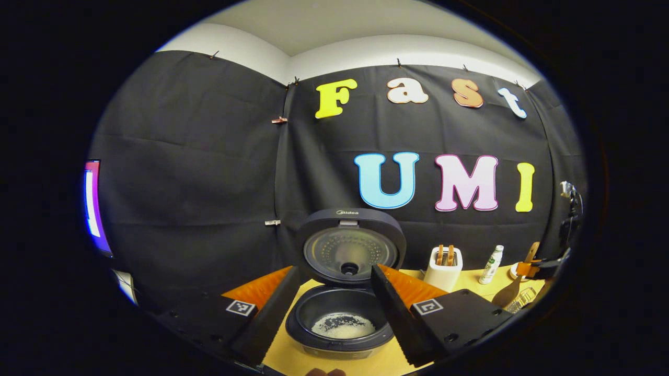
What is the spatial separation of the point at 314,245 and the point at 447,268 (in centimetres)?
45.3

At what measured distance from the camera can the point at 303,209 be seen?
1.003 metres

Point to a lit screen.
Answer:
(93, 206)

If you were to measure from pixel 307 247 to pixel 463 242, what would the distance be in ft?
2.567

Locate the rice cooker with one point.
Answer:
(339, 334)

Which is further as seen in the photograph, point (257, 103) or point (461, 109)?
point (257, 103)

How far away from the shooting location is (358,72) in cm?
85.4

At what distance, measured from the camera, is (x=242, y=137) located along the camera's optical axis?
2.603ft

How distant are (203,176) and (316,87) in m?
0.980

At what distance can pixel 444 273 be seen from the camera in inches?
15.90

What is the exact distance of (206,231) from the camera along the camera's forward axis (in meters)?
0.596

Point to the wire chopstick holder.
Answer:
(521,298)

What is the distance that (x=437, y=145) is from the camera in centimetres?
69.7

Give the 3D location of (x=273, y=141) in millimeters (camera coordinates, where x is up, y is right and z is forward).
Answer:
(358, -408, 1001)

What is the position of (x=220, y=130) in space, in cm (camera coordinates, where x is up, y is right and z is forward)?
(35.0, -59.9, 66.8)

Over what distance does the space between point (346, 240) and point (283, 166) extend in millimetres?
843

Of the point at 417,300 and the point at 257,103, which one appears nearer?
the point at 417,300

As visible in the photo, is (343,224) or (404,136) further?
(404,136)

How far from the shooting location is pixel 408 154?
2.492 ft

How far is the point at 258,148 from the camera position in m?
0.903
